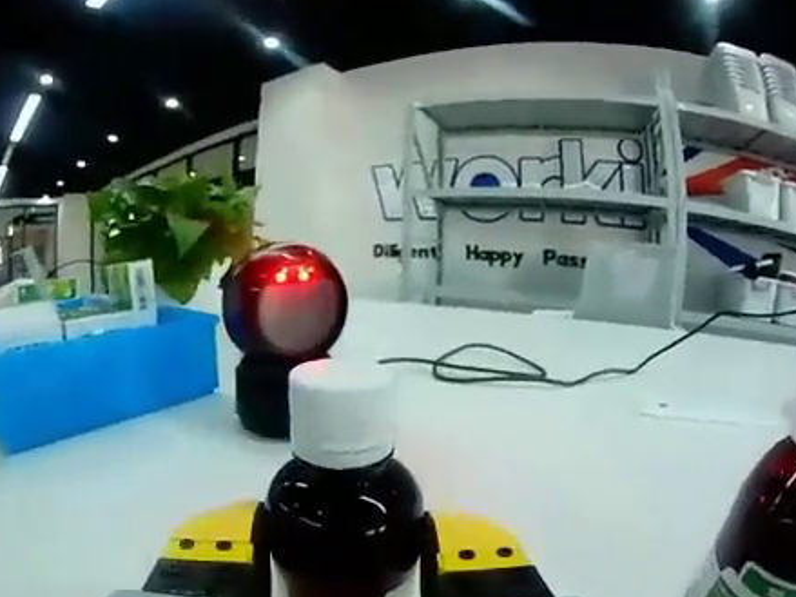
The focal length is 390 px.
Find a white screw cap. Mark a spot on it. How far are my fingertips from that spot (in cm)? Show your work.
Where the fingertips would meet: pixel (389, 482), depth ≈ 12.8 cm
White screw cap: pixel (339, 400), depth ≈ 9.2 cm
Ahead = object depth − fingertip depth = 9.2 − 12.8 = -3.6 cm
Right of the fingertips ≈ -1.6 cm
Down from the fingertips ≈ -3.7 cm
Distance = √(ahead² + right² + down²) = √((-3.6)² + (-1.6)² + (-3.7)²) = 5.4 cm
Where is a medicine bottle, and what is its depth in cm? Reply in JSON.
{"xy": [345, 503], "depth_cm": 9.0}
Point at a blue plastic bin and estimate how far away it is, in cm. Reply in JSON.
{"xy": [58, 391], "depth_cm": 22.3}
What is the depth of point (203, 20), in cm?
203.8
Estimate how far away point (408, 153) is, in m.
2.111
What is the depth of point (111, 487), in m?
0.184
